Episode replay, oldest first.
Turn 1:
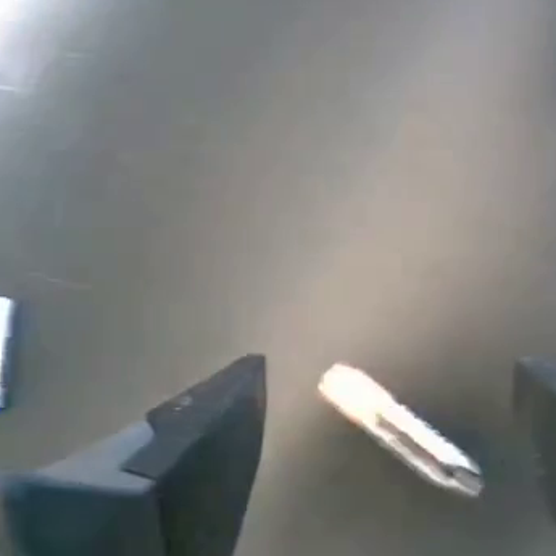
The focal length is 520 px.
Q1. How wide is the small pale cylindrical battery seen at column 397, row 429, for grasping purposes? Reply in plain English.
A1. Best guess: 1.4 centimeters.

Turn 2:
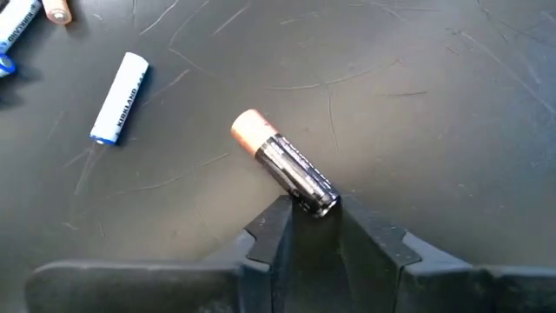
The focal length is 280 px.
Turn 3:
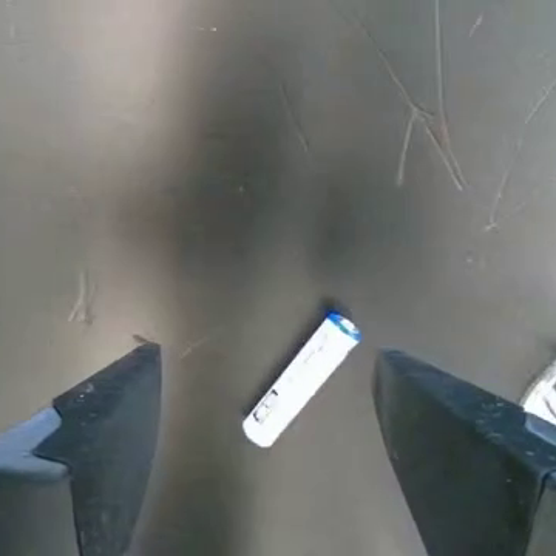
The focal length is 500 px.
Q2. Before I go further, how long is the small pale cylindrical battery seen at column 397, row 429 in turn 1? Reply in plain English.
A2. Somewhere around 6.3 centimeters.

